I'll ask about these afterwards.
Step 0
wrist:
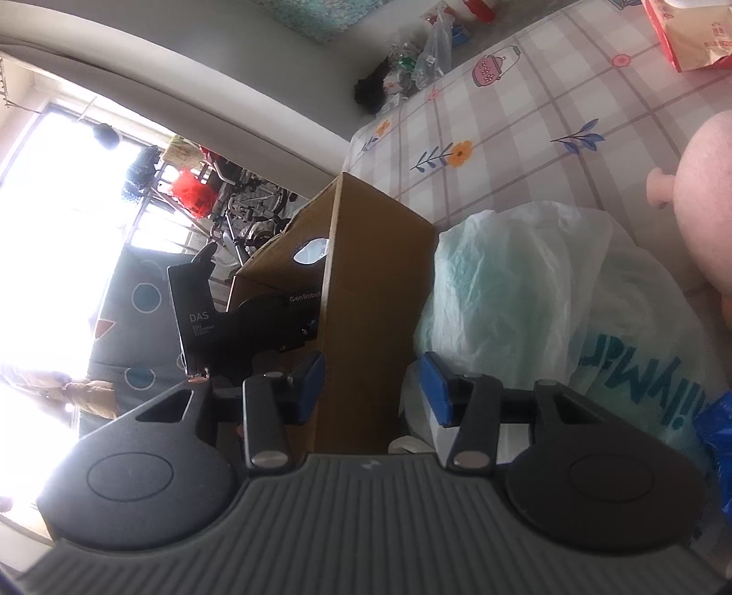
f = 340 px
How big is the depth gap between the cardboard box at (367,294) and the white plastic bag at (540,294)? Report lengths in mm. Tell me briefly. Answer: Roughly 137 millimeters farther from the camera.
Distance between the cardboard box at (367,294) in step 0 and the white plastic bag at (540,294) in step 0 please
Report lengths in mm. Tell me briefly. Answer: Somewhere around 156 millimeters.
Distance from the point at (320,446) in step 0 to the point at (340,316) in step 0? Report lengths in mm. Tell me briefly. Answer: ~95 millimeters
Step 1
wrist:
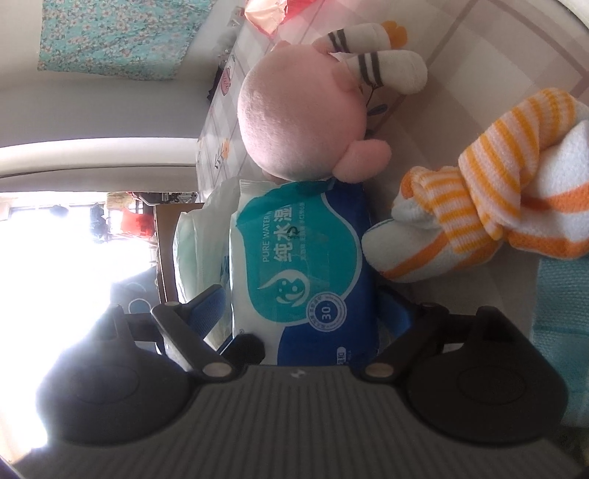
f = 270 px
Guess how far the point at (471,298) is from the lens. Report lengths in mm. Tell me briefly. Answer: The camera is 109 millimeters from the point at (471,298).
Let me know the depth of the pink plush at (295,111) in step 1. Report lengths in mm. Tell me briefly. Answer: Estimated at 133 millimeters.
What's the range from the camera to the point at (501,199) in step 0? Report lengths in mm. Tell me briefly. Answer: About 307 millimeters.
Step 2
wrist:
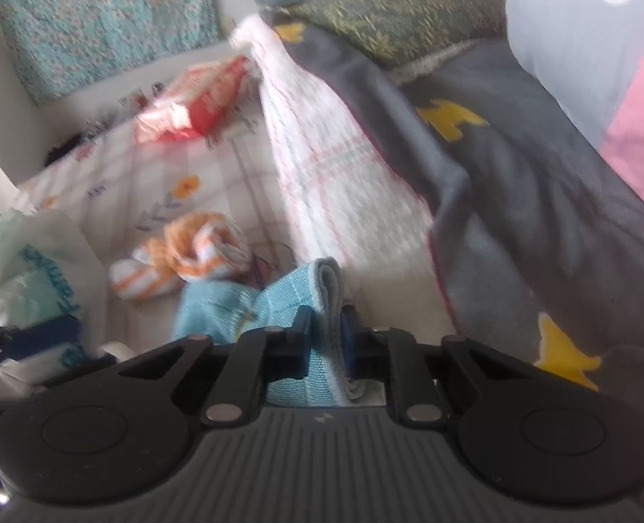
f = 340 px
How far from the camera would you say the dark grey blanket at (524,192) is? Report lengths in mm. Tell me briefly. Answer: Somewhere near 182 millimeters.
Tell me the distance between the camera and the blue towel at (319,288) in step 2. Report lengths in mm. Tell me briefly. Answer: Looks like 118 millimeters.
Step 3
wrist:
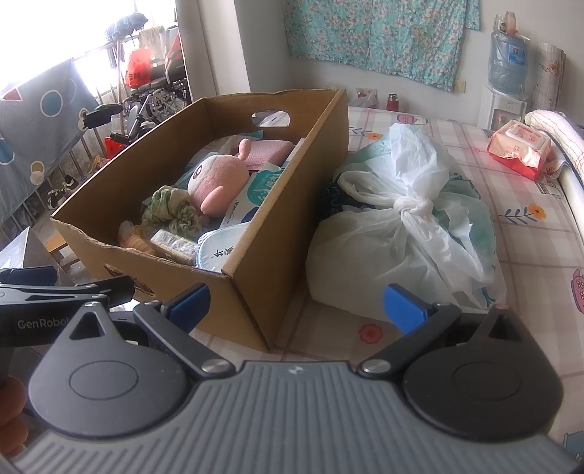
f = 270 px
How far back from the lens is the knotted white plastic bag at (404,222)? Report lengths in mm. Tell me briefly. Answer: Approximately 210 millimeters.
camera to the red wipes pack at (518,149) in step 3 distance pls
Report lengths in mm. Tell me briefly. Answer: 397 millimeters or so.
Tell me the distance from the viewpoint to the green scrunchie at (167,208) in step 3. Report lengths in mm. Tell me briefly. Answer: It's 318 millimeters away.
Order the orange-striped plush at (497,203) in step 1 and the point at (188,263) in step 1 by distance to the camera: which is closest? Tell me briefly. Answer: The orange-striped plush at (497,203) in step 1, it seems.
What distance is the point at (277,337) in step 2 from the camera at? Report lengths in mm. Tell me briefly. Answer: It's 92 millimeters away.
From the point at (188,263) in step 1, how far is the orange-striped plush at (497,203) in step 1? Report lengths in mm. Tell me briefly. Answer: Roughly 217 millimeters.
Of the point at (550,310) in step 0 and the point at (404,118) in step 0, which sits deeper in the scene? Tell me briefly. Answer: The point at (404,118) in step 0, it's more distant.
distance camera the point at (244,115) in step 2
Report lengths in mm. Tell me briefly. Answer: Maybe 403 millimeters.
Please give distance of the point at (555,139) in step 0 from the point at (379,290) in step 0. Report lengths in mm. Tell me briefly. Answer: It's about 224 millimeters.
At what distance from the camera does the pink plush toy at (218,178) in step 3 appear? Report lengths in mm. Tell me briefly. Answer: 331 millimeters, roughly.
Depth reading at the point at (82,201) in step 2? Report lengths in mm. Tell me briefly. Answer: I'd say 387 millimeters.
